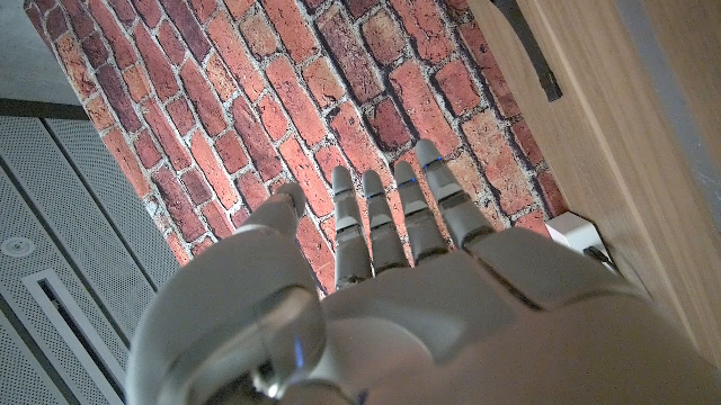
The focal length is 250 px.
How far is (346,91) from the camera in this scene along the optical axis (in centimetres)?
49.7

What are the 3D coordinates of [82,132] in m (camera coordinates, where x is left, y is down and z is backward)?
(1.350, -0.351, -1.242)

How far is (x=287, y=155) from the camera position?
0.562 metres

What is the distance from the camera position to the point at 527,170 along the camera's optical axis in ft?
1.523

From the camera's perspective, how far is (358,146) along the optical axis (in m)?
0.505

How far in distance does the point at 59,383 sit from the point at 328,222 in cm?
112.4

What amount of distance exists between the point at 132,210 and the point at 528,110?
1.647 meters

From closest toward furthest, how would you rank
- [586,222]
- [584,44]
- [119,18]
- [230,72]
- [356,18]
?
[584,44] < [586,222] < [356,18] < [230,72] < [119,18]

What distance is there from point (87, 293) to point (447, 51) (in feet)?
4.823

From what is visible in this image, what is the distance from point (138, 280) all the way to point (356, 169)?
124.3cm

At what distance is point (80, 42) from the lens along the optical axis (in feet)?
2.198

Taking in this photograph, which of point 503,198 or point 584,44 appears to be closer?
point 584,44

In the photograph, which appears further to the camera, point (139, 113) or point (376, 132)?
point (139, 113)

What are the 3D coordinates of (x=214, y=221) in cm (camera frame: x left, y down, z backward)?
(35.4, 2.8, -63.0)

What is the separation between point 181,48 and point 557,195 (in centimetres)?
85.5

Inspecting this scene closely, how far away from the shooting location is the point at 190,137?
612 mm

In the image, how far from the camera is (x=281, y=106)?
54.1 centimetres

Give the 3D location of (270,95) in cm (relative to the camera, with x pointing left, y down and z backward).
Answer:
(18.2, -22.7, -54.2)

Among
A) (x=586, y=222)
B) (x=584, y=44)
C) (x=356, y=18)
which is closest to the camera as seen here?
(x=584, y=44)

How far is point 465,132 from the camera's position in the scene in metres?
0.469

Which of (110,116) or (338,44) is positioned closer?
(338,44)

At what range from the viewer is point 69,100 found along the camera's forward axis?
1236 millimetres

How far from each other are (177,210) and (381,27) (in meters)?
0.623
